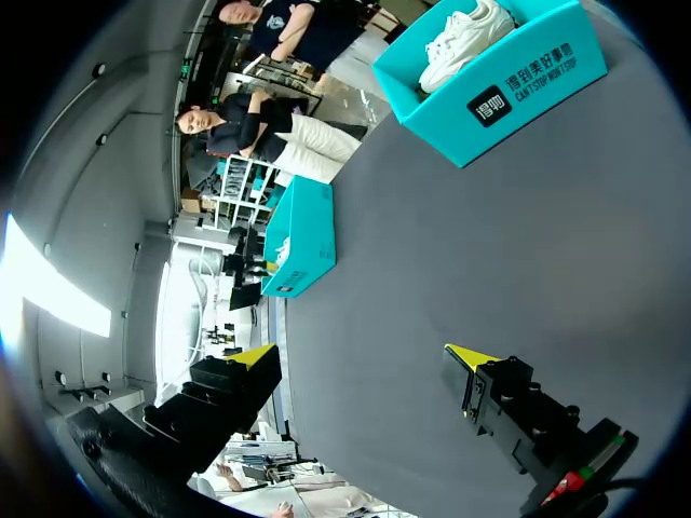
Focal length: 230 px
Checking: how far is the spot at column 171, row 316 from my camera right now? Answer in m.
It's roughly 3.021m from the lens.

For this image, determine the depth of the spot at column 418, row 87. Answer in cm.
About 42.2cm from the camera.

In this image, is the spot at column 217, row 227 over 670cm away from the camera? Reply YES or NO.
NO

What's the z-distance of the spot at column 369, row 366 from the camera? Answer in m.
The camera is 0.450m from the spot at column 369, row 366.

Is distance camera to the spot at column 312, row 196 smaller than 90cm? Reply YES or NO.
YES

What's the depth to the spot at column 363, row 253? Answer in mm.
533mm or so.

